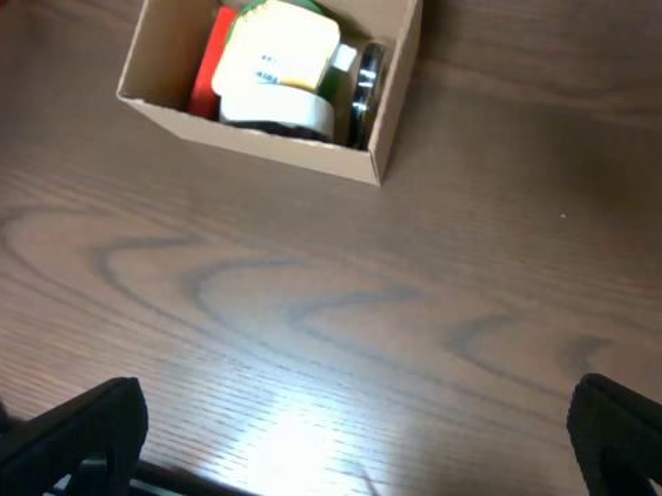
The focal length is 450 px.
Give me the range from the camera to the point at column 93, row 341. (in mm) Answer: around 419 millimetres
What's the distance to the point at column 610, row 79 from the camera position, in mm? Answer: around 366 millimetres
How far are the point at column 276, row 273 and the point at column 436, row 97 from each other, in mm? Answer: around 210 millimetres
